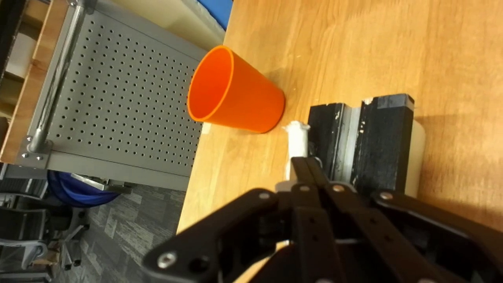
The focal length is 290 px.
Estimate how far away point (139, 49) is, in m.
0.919
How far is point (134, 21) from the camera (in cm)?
90.9
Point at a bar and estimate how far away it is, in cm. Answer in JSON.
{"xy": [383, 146], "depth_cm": 16.1}
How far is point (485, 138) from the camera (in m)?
0.176
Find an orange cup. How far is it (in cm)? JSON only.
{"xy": [243, 92], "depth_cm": 26.7}
